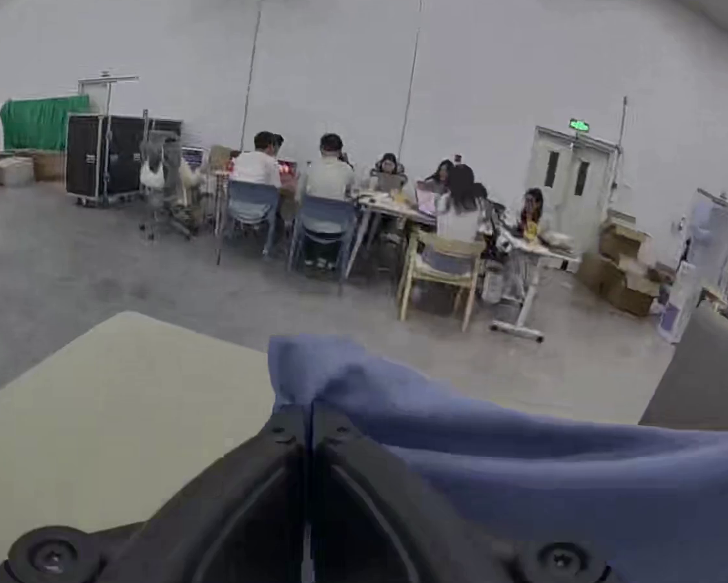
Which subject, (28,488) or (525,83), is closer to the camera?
(28,488)

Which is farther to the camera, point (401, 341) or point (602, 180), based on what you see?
point (602, 180)

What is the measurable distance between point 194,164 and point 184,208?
1.927 ft

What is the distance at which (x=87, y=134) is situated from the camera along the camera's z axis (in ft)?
11.62

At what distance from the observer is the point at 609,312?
13.968 feet

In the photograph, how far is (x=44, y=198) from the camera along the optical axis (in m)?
3.95

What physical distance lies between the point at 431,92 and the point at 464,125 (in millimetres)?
703

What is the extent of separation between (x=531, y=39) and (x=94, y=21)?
8.22 meters

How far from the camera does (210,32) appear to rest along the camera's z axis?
4.77 metres

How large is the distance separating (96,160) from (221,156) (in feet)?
6.05

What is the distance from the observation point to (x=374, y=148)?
5.36 meters

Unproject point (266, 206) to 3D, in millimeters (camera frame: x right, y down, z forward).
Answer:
(-847, -742, 3057)

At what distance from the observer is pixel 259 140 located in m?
3.13

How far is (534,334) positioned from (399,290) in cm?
127.1

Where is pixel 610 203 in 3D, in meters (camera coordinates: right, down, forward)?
(4.285, -1.354, 5.368)

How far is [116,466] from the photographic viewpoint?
0.64m

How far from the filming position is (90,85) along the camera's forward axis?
5077 millimetres

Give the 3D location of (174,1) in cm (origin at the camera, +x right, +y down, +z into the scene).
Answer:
(-322.7, -516.9, 452.8)

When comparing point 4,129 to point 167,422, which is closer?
point 167,422

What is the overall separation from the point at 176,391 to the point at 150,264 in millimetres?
2383

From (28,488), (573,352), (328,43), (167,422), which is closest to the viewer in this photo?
(28,488)

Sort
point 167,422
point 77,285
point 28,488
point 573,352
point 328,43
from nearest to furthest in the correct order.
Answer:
1. point 28,488
2. point 167,422
3. point 77,285
4. point 573,352
5. point 328,43

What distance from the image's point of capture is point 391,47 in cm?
476.8
